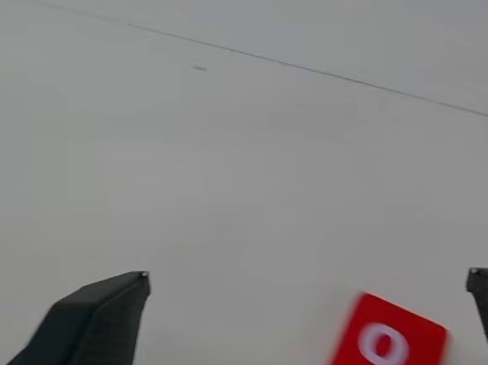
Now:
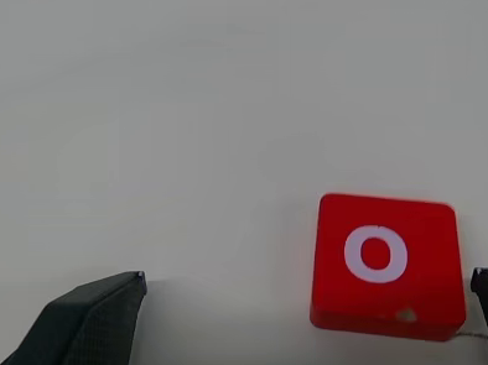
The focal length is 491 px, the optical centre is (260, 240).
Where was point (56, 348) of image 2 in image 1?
on the gripper
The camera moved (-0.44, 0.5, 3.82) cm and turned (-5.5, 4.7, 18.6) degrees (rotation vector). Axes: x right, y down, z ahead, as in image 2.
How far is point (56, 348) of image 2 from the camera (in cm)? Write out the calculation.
In image 1: it moves with the camera, so can't triangulate
Depth by eye ≈ 6.6 cm
